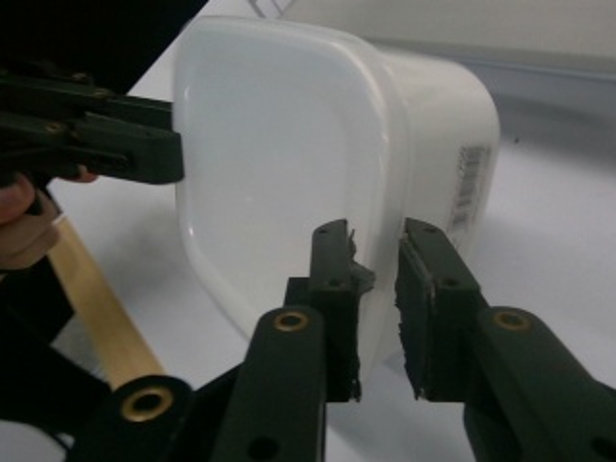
dist point [464, 29] to point [374, 183] (cm)?
17.3
Assess if point [464, 29] is at a larger distance from the camera than point [374, 183].
Yes.
Along the viewing direction, how far away is point [189, 285] (cm)?
27.0
How far from point [189, 285] is point [197, 118] (cm)?
12.5
Depth estimate for point [553, 58], please. Give it in cm.
18.7
Now determine: point [83, 289] or point [516, 403], which is farther from the camera?
point [83, 289]
how far between point [516, 403] and point [553, 58]
Give it in cm.
19.1
